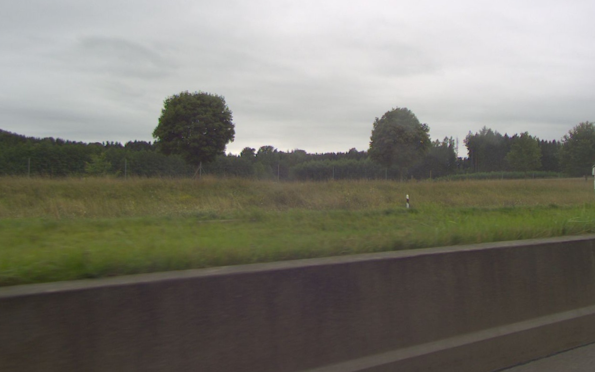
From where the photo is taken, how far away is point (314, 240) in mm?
3893

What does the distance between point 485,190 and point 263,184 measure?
2042 centimetres

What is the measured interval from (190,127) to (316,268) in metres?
35.4

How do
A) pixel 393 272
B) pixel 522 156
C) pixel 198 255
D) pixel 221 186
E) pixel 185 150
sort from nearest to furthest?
pixel 198 255, pixel 393 272, pixel 221 186, pixel 185 150, pixel 522 156

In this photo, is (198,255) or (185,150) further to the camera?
(185,150)

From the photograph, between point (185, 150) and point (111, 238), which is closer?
point (111, 238)

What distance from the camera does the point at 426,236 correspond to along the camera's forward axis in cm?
393

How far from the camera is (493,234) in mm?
4263

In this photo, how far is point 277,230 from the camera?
4880mm

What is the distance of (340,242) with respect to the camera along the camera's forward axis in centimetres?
363

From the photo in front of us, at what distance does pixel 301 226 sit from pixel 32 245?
2671mm

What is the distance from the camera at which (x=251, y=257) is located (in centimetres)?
305

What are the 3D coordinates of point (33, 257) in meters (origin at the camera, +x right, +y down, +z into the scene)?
(-1.61, 0.42, 2.88)

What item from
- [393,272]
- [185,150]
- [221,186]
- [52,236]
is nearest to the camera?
[393,272]

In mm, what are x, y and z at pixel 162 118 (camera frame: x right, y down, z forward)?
(-10908, -5250, 37513)

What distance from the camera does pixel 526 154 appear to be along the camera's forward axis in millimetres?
64671

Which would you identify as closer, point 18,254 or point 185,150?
point 18,254

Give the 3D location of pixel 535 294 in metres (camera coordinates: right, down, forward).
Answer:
(2.07, 0.90, 4.08)

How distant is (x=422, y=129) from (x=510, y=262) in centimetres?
4536

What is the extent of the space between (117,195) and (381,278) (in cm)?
2429

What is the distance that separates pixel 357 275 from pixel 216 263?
3.22ft

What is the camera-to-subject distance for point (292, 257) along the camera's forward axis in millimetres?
3193

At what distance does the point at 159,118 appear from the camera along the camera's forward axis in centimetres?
3809
